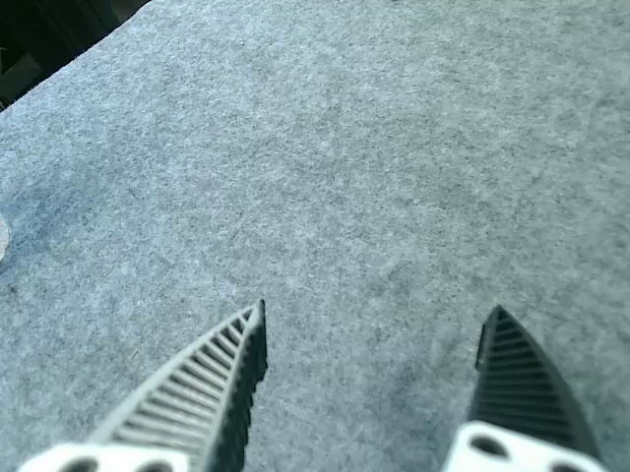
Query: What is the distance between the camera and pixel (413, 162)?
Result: Roughly 8.2in
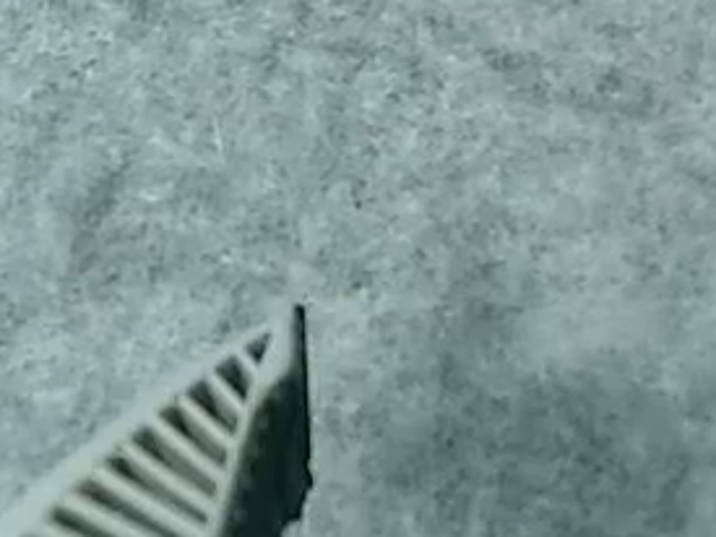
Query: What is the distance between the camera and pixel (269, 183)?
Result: Roughly 6.2in
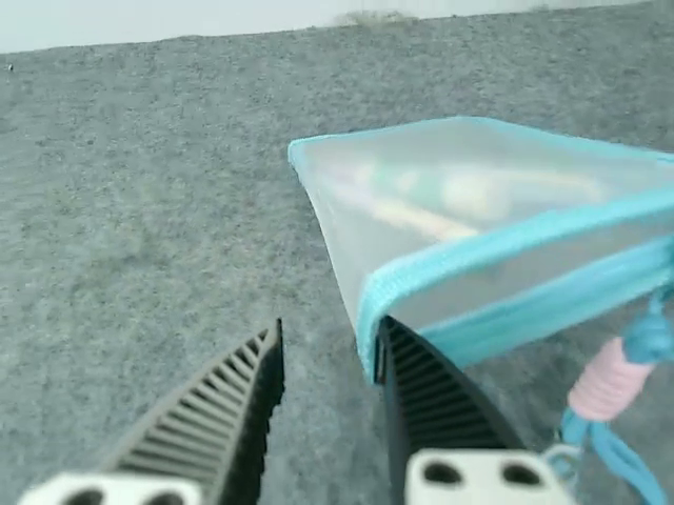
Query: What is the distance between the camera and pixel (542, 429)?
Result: Roughly 8.3in
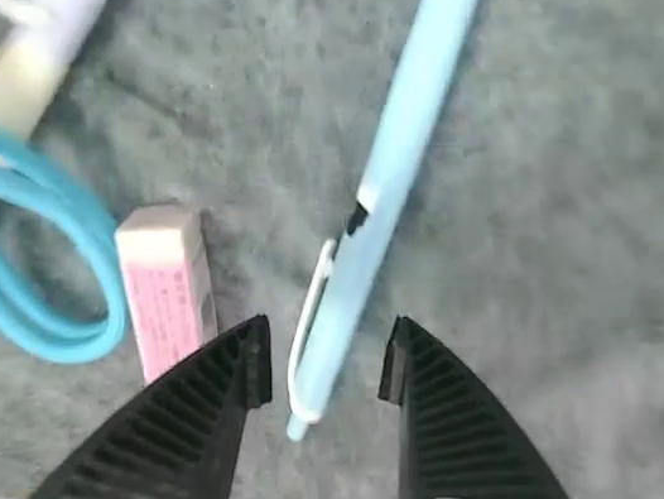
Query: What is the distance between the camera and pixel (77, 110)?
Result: Roughly 5.0in
